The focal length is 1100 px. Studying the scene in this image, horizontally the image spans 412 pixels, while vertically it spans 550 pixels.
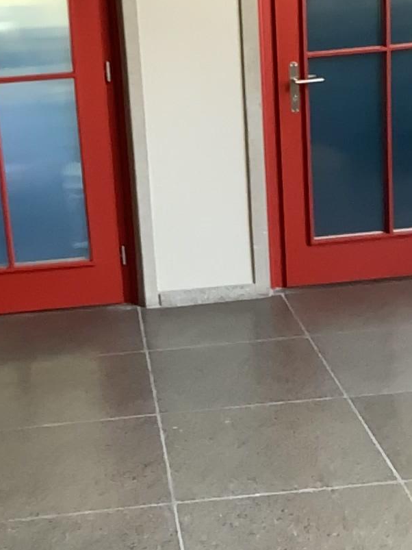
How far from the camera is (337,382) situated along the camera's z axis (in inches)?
163

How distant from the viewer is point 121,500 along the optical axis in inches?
130

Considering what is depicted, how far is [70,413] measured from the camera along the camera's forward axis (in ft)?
13.0

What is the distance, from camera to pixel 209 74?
194 inches

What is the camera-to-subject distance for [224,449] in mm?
3619

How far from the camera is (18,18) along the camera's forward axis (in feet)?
15.9

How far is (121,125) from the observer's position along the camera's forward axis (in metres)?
4.94

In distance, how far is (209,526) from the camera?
3.13 metres
